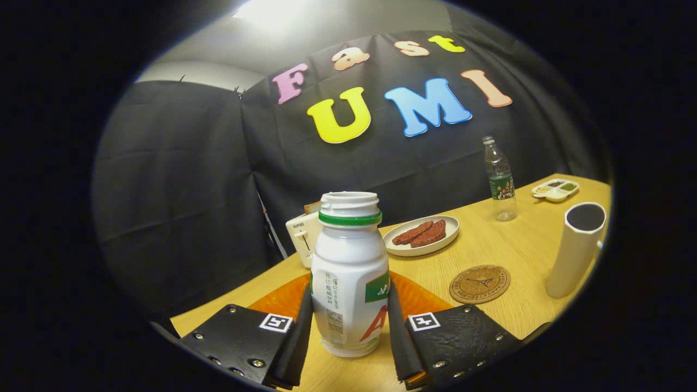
closest between the round cork coaster located at <480, 283> and the white juice bottle located at <348, 272>	the white juice bottle
the white toaster located at <301, 238> depth value	0.419 m
lens-to-spot at pixel <299, 106> distance	0.812 m
